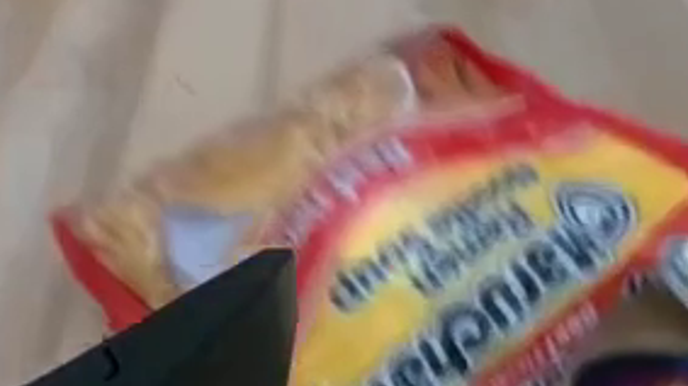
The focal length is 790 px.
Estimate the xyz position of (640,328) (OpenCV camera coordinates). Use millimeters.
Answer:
(85, 39, 221)

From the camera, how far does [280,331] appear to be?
100 millimetres

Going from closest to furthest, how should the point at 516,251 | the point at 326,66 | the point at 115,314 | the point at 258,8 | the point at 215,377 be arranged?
the point at 215,377, the point at 516,251, the point at 115,314, the point at 326,66, the point at 258,8

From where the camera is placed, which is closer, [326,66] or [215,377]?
[215,377]

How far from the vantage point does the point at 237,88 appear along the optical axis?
0.298 metres

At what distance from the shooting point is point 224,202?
0.204 m

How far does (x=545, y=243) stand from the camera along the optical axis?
0.629ft

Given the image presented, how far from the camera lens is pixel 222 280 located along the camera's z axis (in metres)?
0.096

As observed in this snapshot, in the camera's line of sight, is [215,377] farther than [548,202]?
No

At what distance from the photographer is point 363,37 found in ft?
1.067

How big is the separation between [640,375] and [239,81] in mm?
178

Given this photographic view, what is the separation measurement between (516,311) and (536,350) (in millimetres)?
10

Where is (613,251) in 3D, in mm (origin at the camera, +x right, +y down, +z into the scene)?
(69, 15, 195)

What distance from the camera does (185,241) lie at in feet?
0.651

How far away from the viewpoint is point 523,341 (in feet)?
0.598

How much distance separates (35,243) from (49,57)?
9.8cm

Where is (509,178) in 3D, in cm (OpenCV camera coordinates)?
(4.4, -0.4, 20.7)

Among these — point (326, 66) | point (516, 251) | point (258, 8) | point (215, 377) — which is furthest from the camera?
point (258, 8)

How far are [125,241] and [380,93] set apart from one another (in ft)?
0.269

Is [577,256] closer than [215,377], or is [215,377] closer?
[215,377]

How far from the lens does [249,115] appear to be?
28.7 centimetres

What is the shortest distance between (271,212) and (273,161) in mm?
19

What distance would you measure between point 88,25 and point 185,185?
5.75 inches
